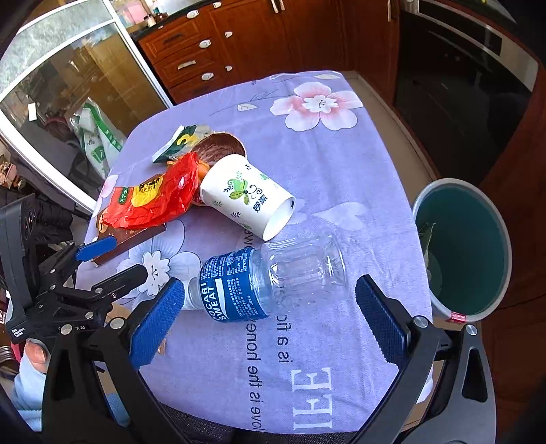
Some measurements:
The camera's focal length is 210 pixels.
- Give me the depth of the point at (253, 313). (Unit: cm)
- Maybe 15.2 centimeters.
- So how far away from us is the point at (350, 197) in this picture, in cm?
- 22.9 centimeters, roughly.
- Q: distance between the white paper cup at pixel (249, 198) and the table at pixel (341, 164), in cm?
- About 13.7 centimeters, straight-line.
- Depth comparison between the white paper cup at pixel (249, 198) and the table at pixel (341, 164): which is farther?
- Probably the table.
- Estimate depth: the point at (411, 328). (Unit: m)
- The point at (411, 328) sits about 0.061 meters away.
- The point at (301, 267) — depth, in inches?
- It's roughly 5.8 inches from the lens.
